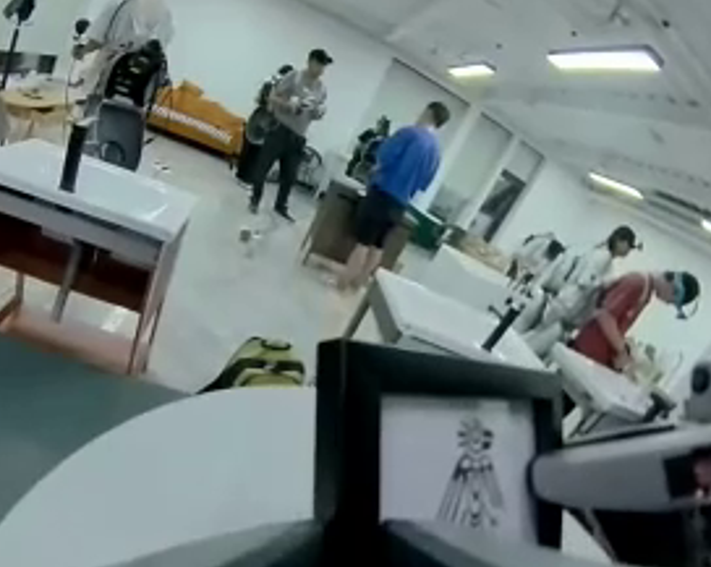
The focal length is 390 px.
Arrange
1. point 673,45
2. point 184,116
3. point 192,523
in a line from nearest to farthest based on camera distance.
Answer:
point 192,523 < point 673,45 < point 184,116

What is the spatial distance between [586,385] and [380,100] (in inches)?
204.74

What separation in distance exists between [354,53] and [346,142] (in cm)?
129.8

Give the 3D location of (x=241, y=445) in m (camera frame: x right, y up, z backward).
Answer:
(-0.081, -0.114, -0.257)

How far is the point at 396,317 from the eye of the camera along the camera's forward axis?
1201 mm

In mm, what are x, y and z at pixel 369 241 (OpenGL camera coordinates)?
(117, 340, -3183)

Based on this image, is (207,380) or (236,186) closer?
(207,380)

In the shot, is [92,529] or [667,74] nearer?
[92,529]

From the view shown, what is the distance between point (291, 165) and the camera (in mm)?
4121

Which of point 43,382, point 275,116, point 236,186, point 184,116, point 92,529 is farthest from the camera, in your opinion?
point 184,116

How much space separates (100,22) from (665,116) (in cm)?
442.2

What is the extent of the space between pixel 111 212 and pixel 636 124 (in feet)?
16.042

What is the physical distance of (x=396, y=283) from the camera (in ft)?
4.775

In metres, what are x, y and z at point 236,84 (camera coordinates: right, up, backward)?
(-1.712, 2.937, -5.392)

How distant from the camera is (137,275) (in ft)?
4.233

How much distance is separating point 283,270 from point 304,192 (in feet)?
10.163

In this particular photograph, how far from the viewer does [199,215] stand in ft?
11.064

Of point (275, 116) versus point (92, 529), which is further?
point (275, 116)

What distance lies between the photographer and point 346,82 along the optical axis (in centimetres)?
548.5

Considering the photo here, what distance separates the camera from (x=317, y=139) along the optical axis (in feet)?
19.005

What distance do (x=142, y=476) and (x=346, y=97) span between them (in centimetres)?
606.1

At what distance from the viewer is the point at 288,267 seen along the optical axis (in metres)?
3.245

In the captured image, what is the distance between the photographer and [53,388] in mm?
864
